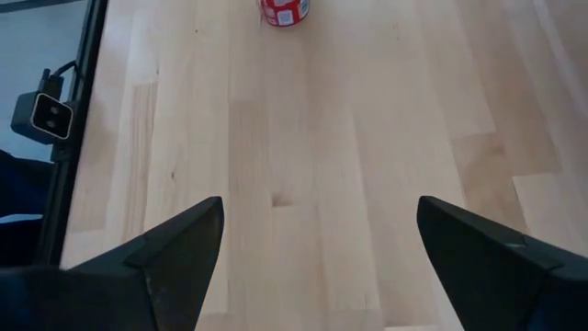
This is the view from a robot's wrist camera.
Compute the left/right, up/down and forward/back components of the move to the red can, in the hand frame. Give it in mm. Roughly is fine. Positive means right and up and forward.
-20, +102, +305
